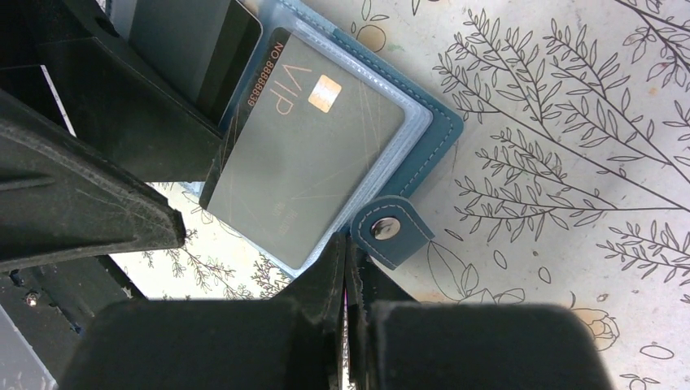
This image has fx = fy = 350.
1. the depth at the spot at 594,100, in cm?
Close to 11.3 cm.
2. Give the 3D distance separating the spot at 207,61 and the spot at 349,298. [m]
Just about 0.118 m.
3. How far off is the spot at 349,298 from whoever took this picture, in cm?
8.1 cm or so.
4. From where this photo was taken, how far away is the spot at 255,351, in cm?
About 3.1 cm from the camera.
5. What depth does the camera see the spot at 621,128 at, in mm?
Approximately 111 mm.
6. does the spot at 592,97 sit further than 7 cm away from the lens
Yes.
